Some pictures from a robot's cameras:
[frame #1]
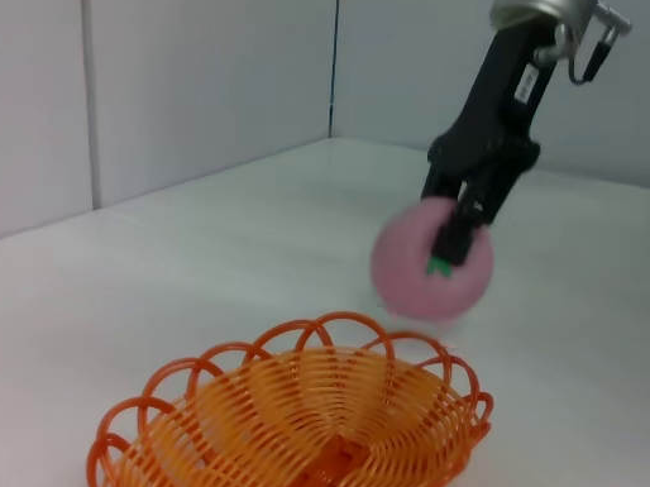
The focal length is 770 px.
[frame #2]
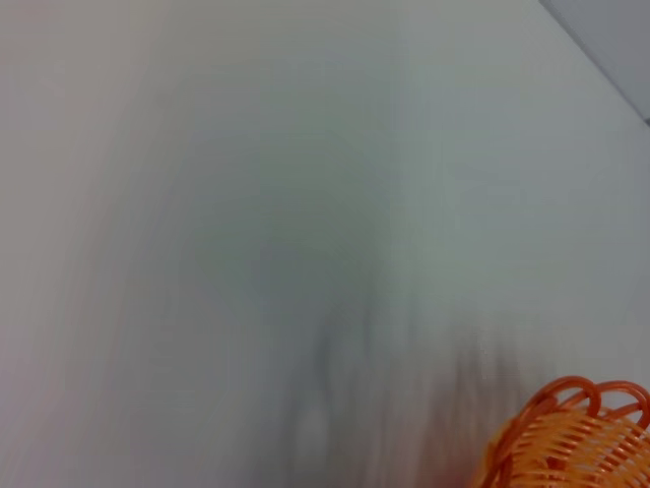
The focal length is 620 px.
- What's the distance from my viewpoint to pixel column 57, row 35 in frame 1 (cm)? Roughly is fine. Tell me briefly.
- It's 55 centimetres away.
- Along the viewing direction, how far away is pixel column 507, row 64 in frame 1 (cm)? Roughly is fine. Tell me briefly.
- That's 39 centimetres.
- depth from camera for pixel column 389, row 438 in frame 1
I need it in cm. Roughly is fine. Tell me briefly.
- Pixel column 389, row 438 in frame 1 sits about 32 centimetres away.
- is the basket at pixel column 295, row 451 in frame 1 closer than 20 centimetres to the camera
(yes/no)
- No
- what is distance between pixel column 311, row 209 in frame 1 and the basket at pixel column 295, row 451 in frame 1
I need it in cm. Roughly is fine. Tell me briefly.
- Around 36 centimetres.
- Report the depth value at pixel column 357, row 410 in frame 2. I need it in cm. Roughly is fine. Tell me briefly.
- Roughly 19 centimetres.
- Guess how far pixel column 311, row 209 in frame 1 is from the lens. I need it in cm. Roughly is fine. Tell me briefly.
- Looks like 65 centimetres.
